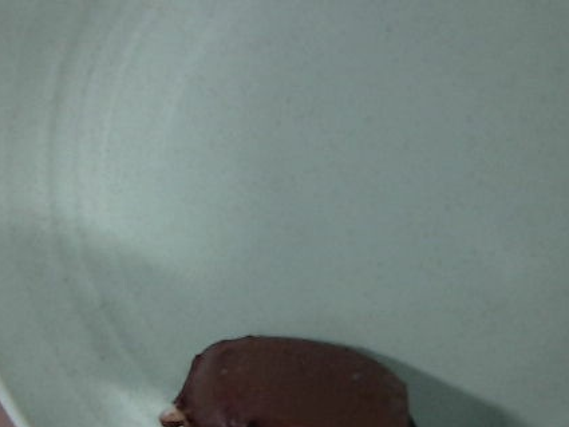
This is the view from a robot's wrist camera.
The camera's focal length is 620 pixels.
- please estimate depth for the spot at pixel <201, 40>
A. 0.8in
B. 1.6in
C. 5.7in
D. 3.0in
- C
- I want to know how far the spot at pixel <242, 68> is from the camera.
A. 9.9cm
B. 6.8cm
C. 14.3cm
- C
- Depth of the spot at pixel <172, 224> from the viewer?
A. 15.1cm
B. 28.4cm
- A
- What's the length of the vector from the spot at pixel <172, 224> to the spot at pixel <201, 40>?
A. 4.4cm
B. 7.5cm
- A
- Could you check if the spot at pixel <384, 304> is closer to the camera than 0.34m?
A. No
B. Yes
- B
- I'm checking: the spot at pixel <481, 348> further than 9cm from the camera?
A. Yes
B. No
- A
